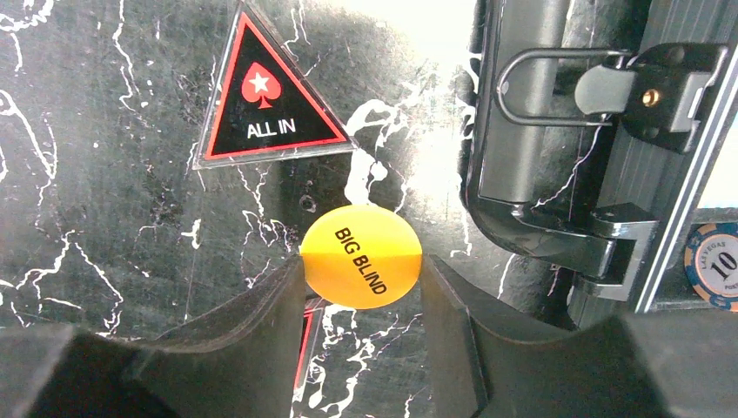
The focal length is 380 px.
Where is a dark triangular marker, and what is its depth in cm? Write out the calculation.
Pixel: (272, 117)
Endpoints: (261, 30), (276, 150)
Size in the image = sqrt((276 - 261)^2 + (150 - 30)^2) = 121 px
Physical size: about 4.5 cm
Depth = focal length * physical size / size in the image = 380 * 4.5 / 121 = 14.1 cm
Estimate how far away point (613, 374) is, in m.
0.037
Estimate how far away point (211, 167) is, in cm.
16.5
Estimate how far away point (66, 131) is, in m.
0.155
